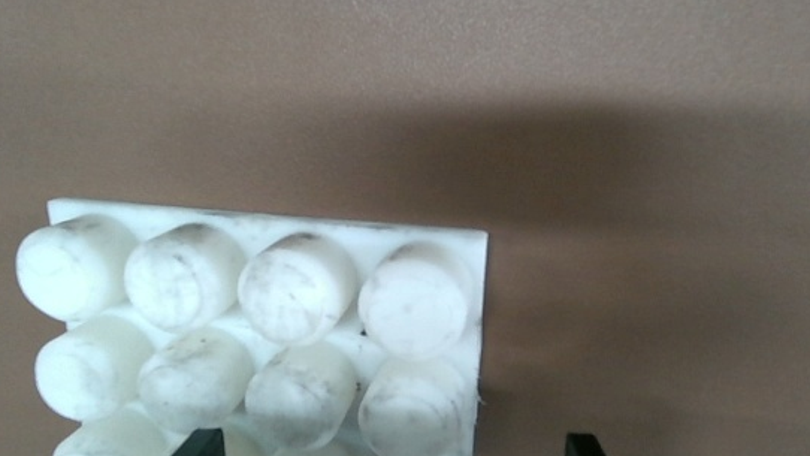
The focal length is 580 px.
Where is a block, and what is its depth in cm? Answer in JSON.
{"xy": [317, 338], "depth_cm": 14.9}
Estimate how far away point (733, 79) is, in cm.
13.3
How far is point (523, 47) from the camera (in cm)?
13.8
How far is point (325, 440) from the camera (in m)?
0.16
